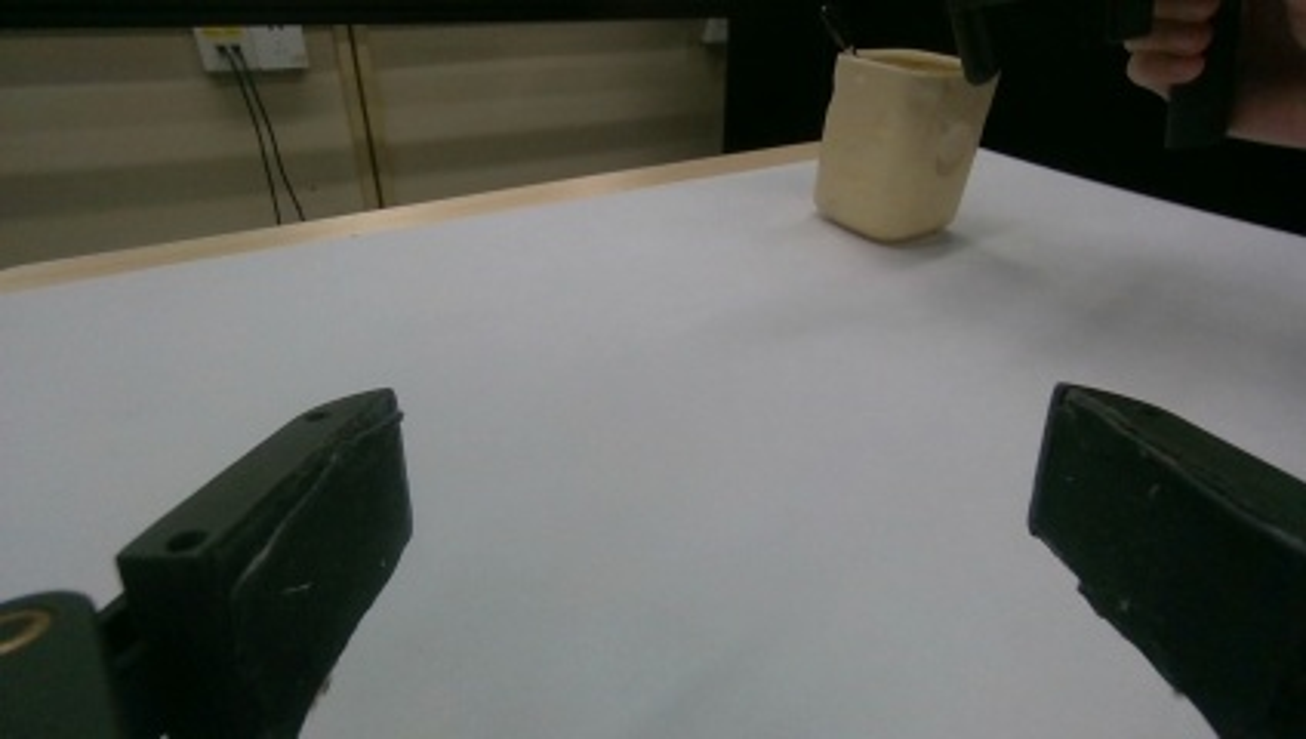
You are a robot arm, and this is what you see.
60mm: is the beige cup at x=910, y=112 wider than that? yes
